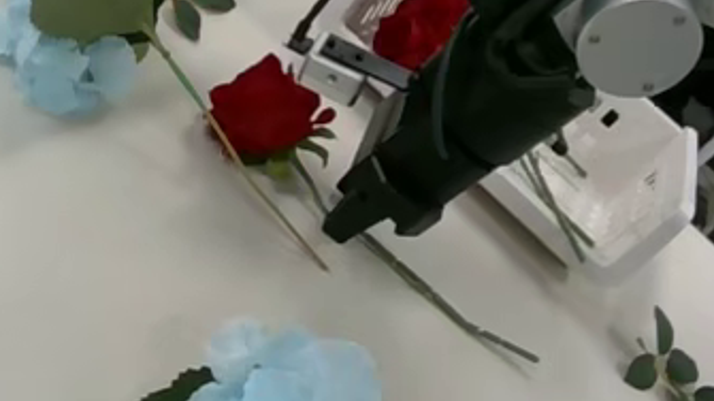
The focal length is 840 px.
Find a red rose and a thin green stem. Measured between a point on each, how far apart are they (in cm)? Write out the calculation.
Red rose: pixel (267, 109), depth ≈ 57.5 cm
Thin green stem: pixel (256, 188), depth ≈ 57.5 cm
Difference across the image ≈ 5.5 cm
Depth difference = 57.5 − 57.5 = 0.0 cm
Total distance = √(difference across the image² + depth difference²) = √(5.5² + 0.0²) = 5.5 cm
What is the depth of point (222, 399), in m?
0.365
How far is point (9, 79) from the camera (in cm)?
51.5
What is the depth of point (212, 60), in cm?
67.1
